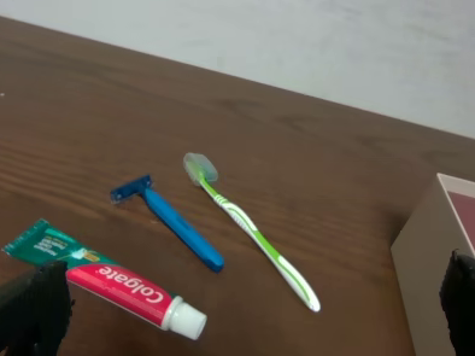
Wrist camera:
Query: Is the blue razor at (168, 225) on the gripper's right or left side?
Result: Hmm, left.
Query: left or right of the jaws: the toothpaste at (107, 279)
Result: Left, judging by the image.
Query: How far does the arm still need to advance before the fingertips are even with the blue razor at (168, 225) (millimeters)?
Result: That'd be 187 millimeters.
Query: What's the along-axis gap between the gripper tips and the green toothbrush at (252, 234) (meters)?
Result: Approximately 0.194 meters.
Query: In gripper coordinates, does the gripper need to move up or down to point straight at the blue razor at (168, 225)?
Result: To aim directly at the blue razor at (168, 225), the end effector must shift, in its own frame, down.
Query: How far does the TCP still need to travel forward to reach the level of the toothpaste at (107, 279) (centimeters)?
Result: Estimated 11.8 centimeters.
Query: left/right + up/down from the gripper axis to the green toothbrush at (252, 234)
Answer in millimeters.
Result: Move the gripper 3 millimeters to the right and 147 millimeters down.
